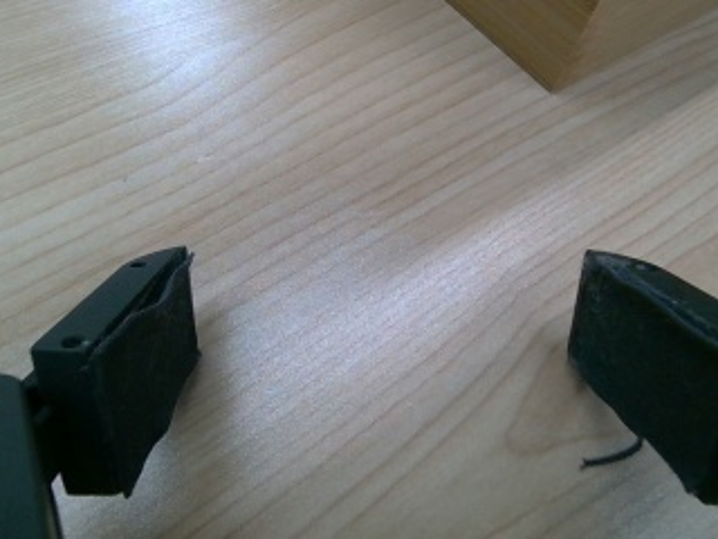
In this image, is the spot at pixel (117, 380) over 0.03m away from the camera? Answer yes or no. Yes.
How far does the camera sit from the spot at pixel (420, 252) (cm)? 11.8cm.
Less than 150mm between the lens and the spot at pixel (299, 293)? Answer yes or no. Yes.
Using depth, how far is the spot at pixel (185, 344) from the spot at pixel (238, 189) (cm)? 5.0cm.
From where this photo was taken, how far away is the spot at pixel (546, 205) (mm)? 125mm.
